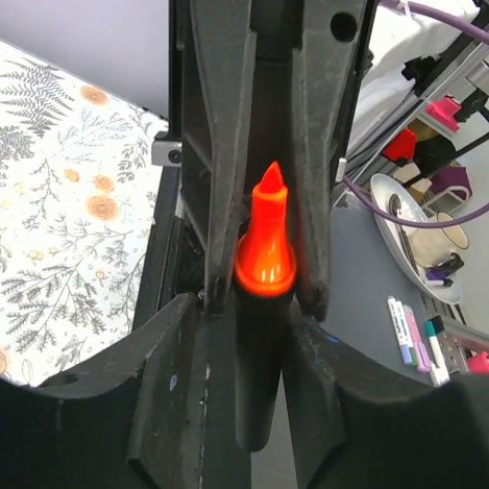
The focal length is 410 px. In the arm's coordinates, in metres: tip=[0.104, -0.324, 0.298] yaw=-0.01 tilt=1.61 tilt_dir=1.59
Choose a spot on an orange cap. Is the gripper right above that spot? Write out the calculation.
Orange cap: pixel (266, 260)
Where the gripper would land: (65, 476)
Offset right in the picture ≈ -0.018 m, after correcting for the viewing angle (in raw pixels, the point is right of the landing spot)
Offset up in the picture ≈ -0.023 m, after correcting for the viewing angle (in raw pixels, the point is above the landing spot)
Picture right, in the arm's axes = (cos(yaw), sin(yaw)) = (cos(-0.01), sin(-0.01)) = (1.000, -0.010)
Picture up, in the arm's axes = (-sin(yaw), cos(yaw)) = (0.010, 1.000)
Move = offset right × picture right + offset up × picture up = -0.018 × (1.000, -0.010) + (-0.023) × (0.010, 1.000) = (-0.018, -0.023) m
Target = tip + move = (0.104, -0.324) + (-0.018, -0.023) = (0.086, -0.347) m
Distance to move = √((-0.018)² + (-0.023)²) = 0.029 m
Lined up (within 0.02 m)? 0.029 ≥ 0.02, so no
